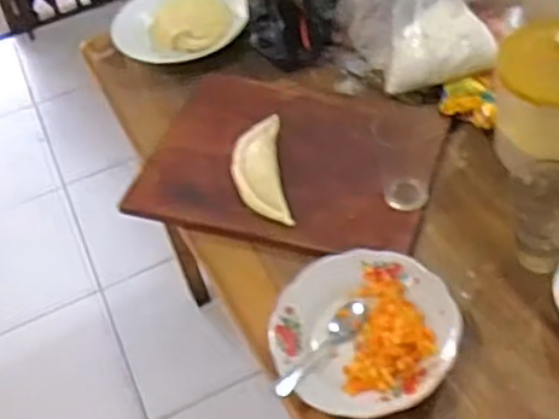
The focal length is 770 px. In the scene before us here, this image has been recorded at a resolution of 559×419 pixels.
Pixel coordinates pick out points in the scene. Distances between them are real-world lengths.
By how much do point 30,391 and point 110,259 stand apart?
375 millimetres

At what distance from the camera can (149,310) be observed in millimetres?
1832

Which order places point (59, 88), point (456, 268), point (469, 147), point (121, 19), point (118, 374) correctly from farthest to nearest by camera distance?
point (59, 88) → point (118, 374) → point (121, 19) → point (469, 147) → point (456, 268)

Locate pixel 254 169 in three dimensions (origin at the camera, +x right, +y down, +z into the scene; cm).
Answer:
(-3.3, -5.3, 102.2)

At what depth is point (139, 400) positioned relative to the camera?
173.9 centimetres

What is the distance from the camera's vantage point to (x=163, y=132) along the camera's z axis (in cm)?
113.7

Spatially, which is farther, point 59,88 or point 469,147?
point 59,88

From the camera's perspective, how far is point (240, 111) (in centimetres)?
110.6

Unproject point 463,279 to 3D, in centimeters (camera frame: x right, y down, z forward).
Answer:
(21.9, 8.4, 92.0)

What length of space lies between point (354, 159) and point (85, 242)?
3.793 feet

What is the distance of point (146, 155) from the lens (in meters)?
1.120

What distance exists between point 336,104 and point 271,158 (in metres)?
0.142

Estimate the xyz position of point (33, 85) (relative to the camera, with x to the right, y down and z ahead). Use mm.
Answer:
(-738, -375, 2366)

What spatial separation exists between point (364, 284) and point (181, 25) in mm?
566

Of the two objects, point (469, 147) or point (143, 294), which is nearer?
point (469, 147)

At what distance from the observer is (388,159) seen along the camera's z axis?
3.374 feet

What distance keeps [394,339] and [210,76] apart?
53.1cm

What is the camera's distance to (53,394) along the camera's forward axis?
1.758m

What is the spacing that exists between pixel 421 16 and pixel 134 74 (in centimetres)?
45.5

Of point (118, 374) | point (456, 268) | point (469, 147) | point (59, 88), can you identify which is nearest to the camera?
point (456, 268)

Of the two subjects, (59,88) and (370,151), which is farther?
(59,88)

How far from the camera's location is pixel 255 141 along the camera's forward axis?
1053 mm

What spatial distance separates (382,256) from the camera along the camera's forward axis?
91.0 cm
